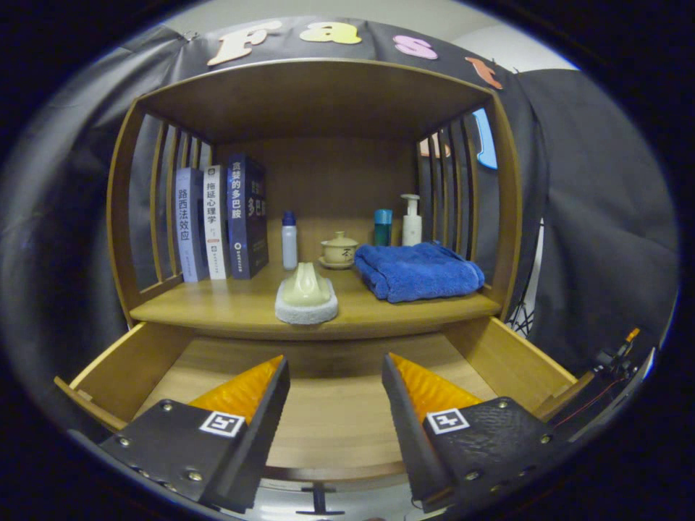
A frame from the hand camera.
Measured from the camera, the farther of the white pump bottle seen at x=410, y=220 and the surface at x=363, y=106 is the white pump bottle seen at x=410, y=220.
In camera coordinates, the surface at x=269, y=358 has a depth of 34.7 cm.
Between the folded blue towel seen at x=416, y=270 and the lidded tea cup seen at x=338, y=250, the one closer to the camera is the folded blue towel.
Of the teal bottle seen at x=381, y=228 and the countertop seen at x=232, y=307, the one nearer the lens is the countertop.
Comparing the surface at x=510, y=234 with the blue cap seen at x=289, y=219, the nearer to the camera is the surface at x=510, y=234.
